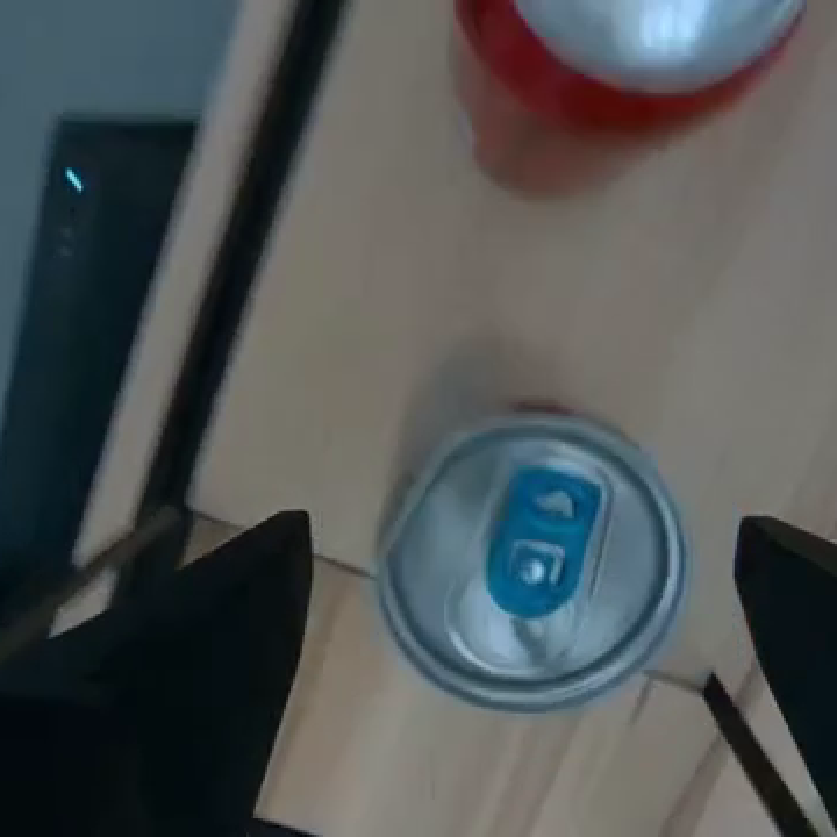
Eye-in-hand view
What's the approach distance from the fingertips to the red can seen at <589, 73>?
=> That'd be 4 cm.
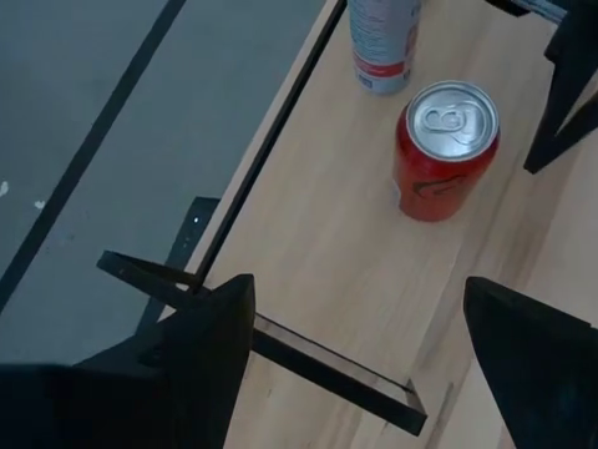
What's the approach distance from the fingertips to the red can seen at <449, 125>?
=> That'd be 15 cm.
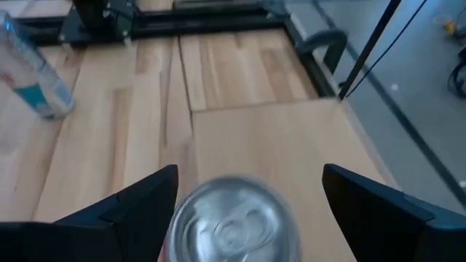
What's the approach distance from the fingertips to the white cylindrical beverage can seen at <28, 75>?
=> That'd be 19 cm.
